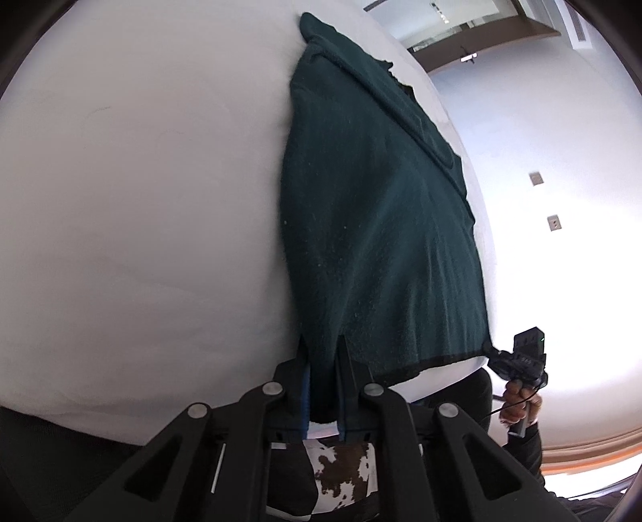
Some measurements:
Is point x=254, y=195 at less than 6.3 cm from the camera? Reply YES or NO.
=> NO
How far away does point x=475, y=194 sit from the point where this was shot? Report lengths in cm.
=> Close to 59.8 cm.
Which is at a greater distance from the camera, point x=200, y=346 or point x=301, y=277?
=> The farther one is point x=301, y=277.
what is distance between point x=204, y=256 and point x=244, y=239
Report lengths in cm.
=> Somewhere around 2.3 cm.
